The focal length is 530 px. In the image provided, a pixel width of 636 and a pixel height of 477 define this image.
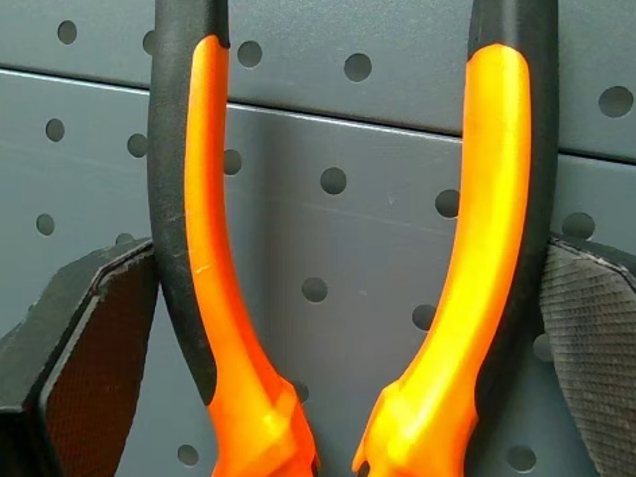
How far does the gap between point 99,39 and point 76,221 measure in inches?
1.84

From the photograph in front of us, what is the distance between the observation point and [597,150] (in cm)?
10.4

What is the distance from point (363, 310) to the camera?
0.117 m

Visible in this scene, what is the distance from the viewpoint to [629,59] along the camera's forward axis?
0.102 meters

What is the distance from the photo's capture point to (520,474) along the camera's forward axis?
110 mm

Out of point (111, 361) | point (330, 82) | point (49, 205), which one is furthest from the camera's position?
point (49, 205)

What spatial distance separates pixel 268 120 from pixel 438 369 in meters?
0.066

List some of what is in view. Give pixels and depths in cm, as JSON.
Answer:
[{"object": "orange-and-black pliers", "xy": [423, 399], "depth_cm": 8.4}]

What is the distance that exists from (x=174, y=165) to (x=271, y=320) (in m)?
0.048

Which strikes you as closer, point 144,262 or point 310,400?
point 144,262

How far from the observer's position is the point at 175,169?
8.8 centimetres

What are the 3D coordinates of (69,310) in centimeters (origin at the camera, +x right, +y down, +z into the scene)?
(-3.2, 0.9, 6.6)

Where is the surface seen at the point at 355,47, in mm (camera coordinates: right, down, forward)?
(8, -41, 113)

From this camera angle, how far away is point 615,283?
0.074 meters

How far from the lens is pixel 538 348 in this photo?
0.352 ft

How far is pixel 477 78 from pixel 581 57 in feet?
0.100

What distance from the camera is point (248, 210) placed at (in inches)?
4.79

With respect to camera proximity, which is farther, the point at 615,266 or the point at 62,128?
the point at 62,128
